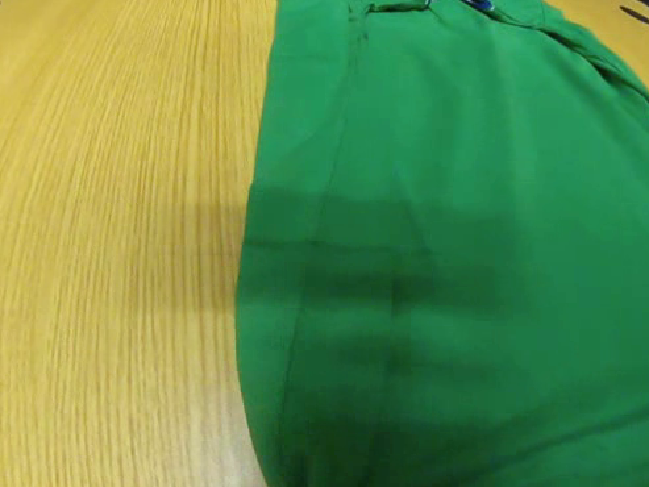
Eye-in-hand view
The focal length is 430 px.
the spot at (57, 349) z distance from camera ... 127 mm
the spot at (92, 446) or the spot at (439, 234) nearer camera ... the spot at (92, 446)
extra camera distance the spot at (100, 163) compared to the spot at (217, 469) ... 59 mm
